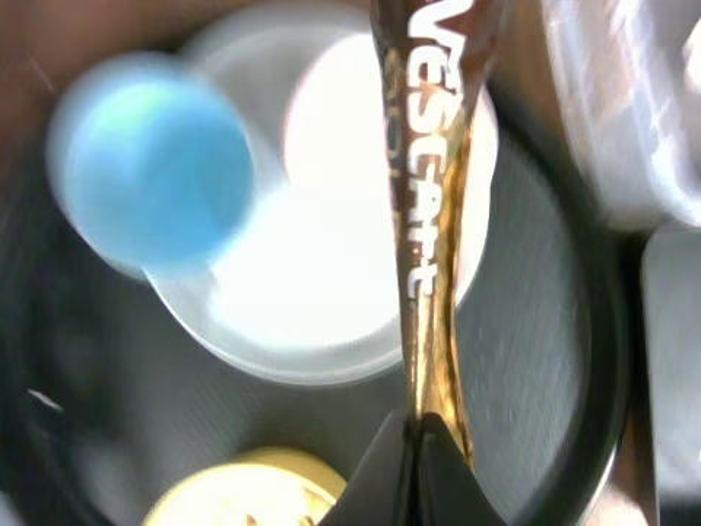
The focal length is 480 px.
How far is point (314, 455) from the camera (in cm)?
27.6
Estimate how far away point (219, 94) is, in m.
0.258
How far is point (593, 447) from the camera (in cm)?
25.8
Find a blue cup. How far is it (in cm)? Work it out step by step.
Location: (148, 151)
Edge pixels: (80, 233), (220, 94)
Size in the image = √((220 − 80)² + (233 − 94)²) = 197 px
Real size ≈ 7.9 cm
Depth = focal length × real size / size in the image = 480 × 7.9 / 197 = 19.2 cm
